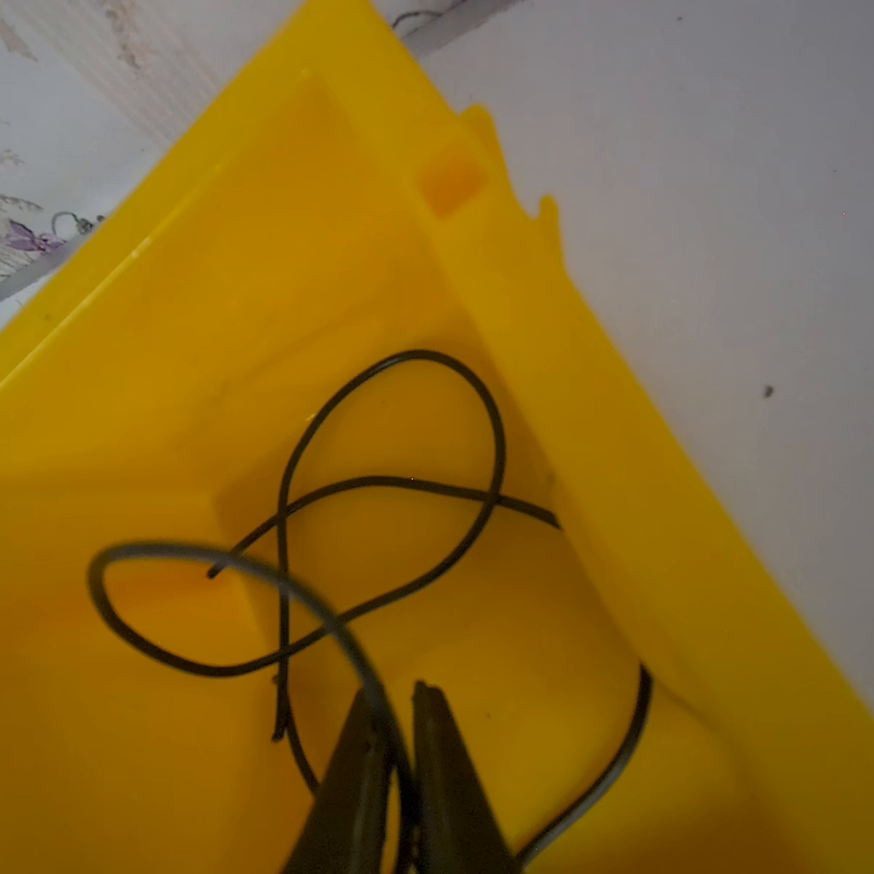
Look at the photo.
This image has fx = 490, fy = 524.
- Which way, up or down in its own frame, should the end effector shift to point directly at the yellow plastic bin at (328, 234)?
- up
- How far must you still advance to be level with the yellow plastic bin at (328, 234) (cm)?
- 2.6 cm
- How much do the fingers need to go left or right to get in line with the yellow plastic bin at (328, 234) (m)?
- left 0.011 m
